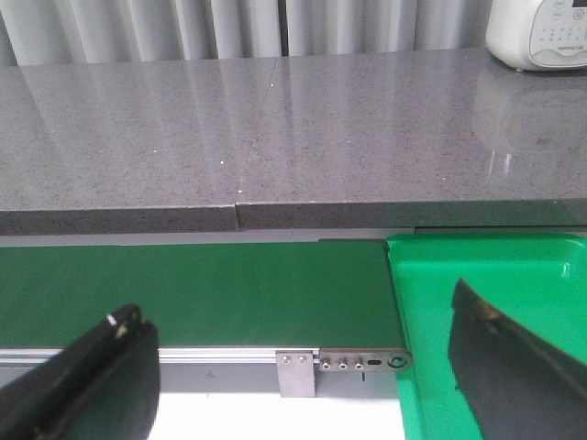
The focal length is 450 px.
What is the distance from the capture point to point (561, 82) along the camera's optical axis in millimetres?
818

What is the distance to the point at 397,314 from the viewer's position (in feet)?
1.41

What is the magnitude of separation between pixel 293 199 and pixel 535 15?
0.56 m

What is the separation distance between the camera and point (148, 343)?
0.11m

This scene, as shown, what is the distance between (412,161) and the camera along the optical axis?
0.62 metres

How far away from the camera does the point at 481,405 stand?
0.10 m

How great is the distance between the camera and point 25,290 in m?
0.48

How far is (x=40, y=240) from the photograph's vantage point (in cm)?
59.2

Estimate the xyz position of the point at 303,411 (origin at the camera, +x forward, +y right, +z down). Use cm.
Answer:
(42.9, 1.2, 19.1)

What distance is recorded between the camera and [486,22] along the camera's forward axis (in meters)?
1.01

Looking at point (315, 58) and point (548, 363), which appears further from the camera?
point (315, 58)

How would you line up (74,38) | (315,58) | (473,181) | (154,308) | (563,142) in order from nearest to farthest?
(154,308), (473,181), (563,142), (315,58), (74,38)

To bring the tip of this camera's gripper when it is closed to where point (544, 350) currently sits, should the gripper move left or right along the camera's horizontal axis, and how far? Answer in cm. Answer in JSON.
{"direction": "right", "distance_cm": 4.4}

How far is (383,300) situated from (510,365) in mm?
367

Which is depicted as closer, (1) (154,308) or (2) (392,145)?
(1) (154,308)

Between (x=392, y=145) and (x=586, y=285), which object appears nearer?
(x=586, y=285)

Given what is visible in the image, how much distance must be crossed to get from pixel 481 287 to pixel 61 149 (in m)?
0.64

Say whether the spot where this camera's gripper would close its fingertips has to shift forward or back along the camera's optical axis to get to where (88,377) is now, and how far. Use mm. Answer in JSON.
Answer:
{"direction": "back", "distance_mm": 33}

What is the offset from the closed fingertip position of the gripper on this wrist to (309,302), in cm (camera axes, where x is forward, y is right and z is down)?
(33.1, 1.6, 6.1)

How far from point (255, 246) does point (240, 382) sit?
0.480 ft

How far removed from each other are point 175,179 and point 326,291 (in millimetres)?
277

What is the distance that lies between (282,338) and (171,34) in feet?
3.02

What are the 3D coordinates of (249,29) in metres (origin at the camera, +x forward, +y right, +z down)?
(1.095, -0.100, -0.433)

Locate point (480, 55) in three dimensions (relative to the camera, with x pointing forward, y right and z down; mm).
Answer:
(986, 410, -333)

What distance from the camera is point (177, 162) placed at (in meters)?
0.65

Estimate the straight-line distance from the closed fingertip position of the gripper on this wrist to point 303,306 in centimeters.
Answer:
33.4

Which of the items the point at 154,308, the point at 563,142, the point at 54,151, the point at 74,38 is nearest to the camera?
the point at 154,308
